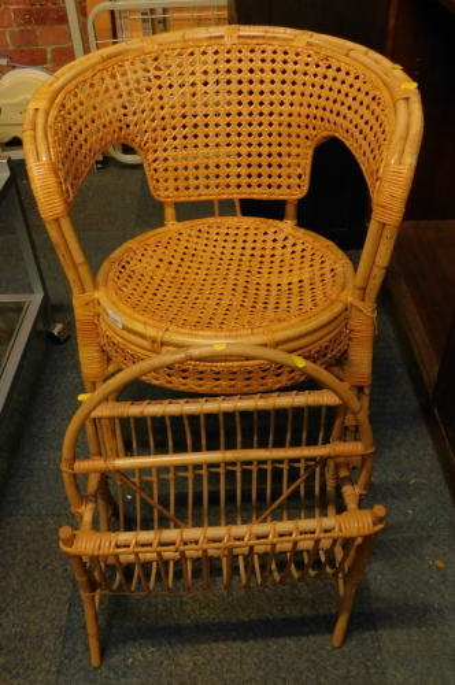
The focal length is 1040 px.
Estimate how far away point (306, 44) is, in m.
1.683
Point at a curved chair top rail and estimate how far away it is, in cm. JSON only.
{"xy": [226, 117], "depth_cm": 175.3}
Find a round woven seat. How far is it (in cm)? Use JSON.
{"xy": [224, 299], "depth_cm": 162.8}
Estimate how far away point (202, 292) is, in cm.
165.0
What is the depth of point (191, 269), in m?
1.704
